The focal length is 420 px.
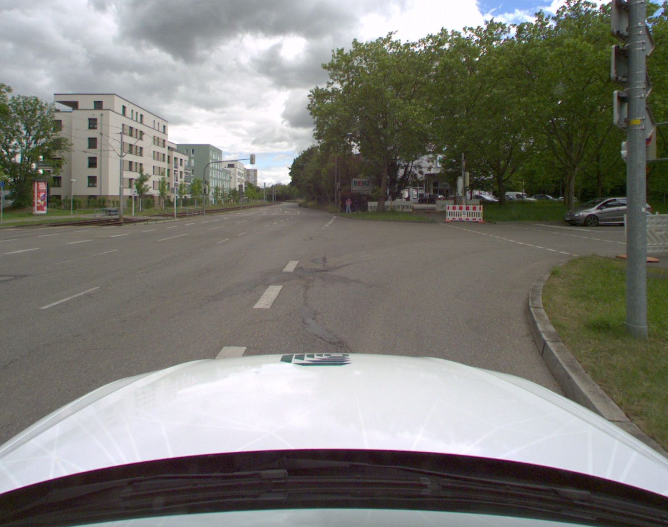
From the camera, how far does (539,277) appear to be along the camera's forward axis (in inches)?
297

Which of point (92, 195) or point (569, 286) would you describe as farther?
point (92, 195)

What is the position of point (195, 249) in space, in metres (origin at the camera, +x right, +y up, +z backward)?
(-4.30, 0.45, -12.84)

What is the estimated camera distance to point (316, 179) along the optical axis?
5864 centimetres

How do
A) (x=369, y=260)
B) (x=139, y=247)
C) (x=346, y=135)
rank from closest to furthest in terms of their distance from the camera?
(x=369, y=260), (x=139, y=247), (x=346, y=135)

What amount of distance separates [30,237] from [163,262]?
13022 millimetres

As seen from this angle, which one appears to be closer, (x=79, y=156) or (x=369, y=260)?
(x=369, y=260)

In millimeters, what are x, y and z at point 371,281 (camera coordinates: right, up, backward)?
(666, -292, -7840)

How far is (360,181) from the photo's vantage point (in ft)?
147

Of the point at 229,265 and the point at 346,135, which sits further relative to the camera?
the point at 346,135

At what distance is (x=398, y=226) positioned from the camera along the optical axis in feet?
75.6

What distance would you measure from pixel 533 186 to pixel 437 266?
54791mm

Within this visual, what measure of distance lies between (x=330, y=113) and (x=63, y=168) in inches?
1985

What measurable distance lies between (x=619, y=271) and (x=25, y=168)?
59.9 m

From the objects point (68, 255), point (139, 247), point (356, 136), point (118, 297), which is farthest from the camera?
point (356, 136)

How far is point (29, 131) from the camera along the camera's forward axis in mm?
49049

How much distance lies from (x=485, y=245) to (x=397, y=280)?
694 cm

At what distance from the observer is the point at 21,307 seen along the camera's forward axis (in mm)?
6014

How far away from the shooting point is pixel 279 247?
13.3 meters

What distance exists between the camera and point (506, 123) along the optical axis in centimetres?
2745

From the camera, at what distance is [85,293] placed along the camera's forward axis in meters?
6.89

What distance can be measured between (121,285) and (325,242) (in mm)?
8091

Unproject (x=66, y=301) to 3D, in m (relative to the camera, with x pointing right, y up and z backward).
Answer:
(-4.06, -0.56, -6.31)
